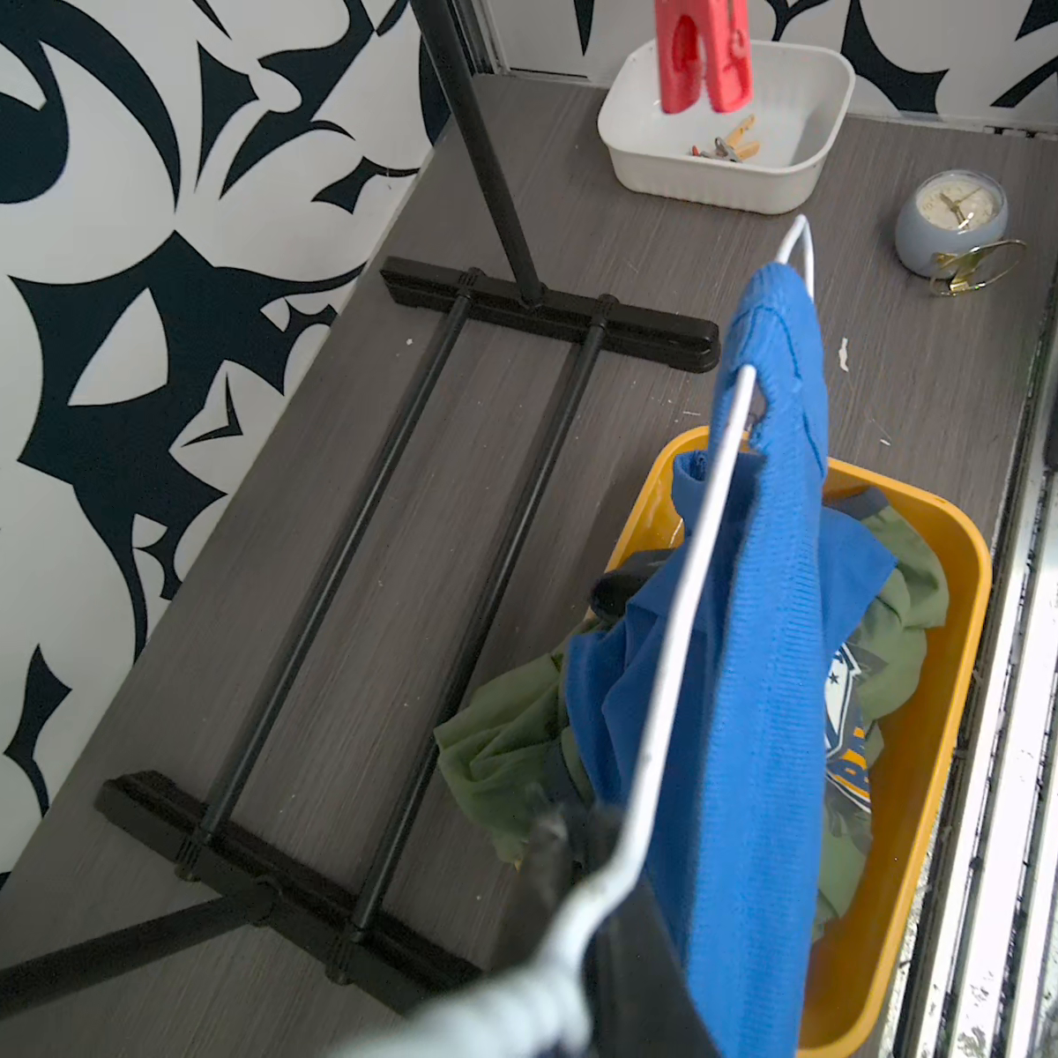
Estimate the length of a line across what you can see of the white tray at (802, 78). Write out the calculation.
Actual size ~ 24.6 cm
Edges: (606, 99), (834, 137)
Apparent size = sqrt((834 - 606)**2 + (137 - 99)**2) = 231 px
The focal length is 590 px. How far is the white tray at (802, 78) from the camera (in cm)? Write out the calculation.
Depth = focal length * actual size / apparent size = 590 * 24.6 / 231 = 62.8 cm
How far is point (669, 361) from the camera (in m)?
0.58
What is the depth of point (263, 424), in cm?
66.8
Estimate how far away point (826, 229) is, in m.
0.61
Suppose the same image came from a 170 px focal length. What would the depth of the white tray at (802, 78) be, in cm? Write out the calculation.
Depth = focal length * actual size / apparent size = 170 * 24.6 / 231 = 18.1 cm
